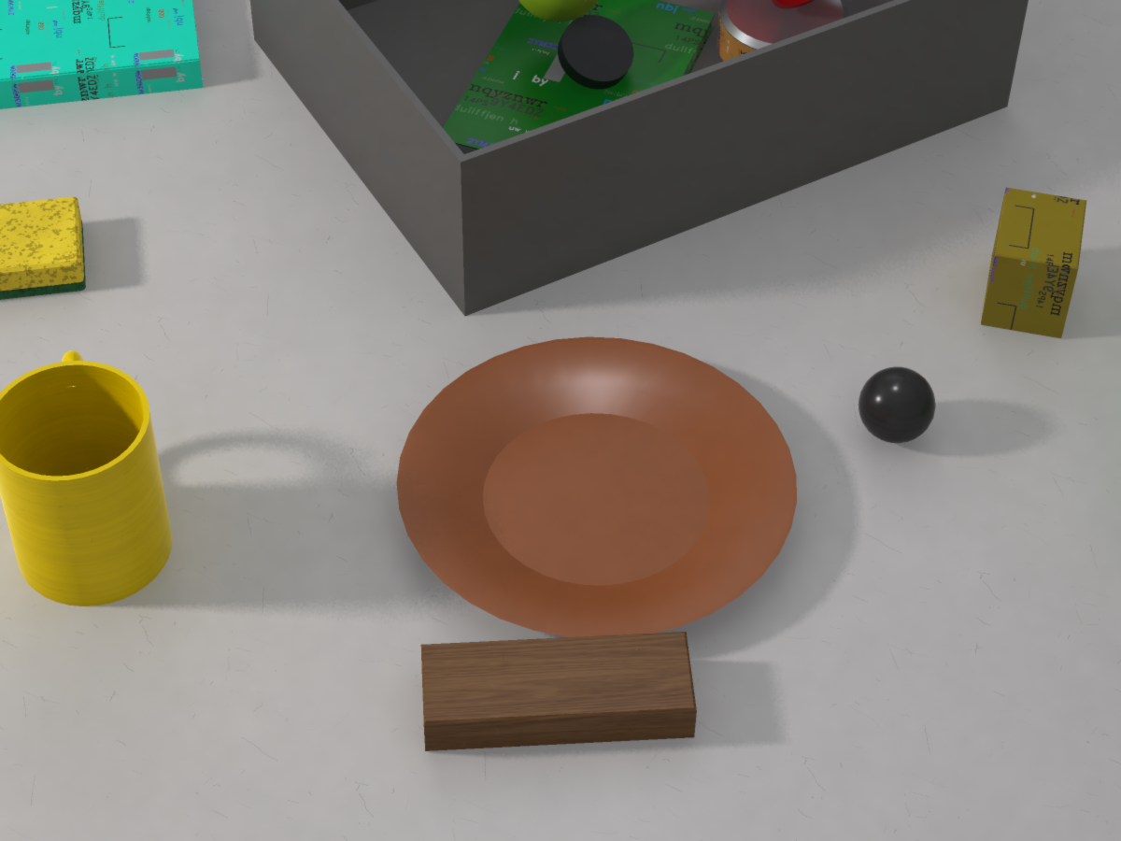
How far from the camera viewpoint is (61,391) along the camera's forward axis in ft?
3.937

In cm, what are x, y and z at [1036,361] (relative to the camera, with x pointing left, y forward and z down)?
(-27.8, 133.8, -3.5)

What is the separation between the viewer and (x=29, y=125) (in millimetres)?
1471

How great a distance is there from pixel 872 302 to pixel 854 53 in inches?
5.93

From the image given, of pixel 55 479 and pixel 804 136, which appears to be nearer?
pixel 55 479

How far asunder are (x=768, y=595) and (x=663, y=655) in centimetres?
8.7

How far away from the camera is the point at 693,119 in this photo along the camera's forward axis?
52.96 inches

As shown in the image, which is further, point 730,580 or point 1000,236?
point 1000,236

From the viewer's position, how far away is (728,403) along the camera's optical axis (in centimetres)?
129.1

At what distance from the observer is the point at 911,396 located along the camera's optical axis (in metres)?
1.263

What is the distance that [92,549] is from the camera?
3.858ft

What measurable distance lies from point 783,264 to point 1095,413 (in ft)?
0.686

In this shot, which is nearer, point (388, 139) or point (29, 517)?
point (29, 517)

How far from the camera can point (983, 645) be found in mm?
1197

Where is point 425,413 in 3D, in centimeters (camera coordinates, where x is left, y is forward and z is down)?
(7.5, 127.9, -0.4)

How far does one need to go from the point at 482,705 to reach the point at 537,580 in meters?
0.099

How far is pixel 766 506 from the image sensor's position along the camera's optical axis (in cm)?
124.1

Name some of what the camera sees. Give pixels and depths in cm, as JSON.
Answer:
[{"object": "block", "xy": [557, 691], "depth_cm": 114.3}, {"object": "mug", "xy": [92, 512], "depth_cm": 115.6}]
